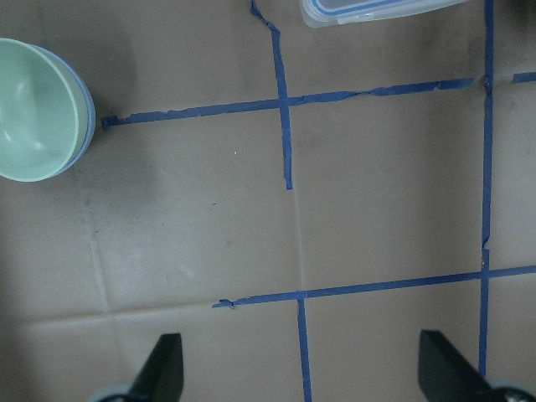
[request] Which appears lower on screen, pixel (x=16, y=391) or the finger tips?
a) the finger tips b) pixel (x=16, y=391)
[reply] b
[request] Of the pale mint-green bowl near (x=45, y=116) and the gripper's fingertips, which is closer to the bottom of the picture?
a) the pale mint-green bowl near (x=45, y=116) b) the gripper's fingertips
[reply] b
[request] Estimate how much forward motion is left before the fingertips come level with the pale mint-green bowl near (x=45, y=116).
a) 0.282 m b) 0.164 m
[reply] a
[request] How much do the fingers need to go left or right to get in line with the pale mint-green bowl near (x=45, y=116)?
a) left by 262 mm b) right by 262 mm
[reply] a
